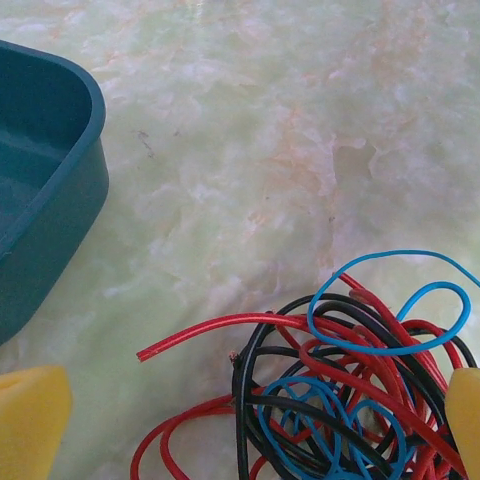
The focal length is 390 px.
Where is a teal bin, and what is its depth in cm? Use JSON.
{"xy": [20, 177], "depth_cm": 23.9}
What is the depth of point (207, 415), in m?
0.182
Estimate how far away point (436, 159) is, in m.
0.277
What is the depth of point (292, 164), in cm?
26.6
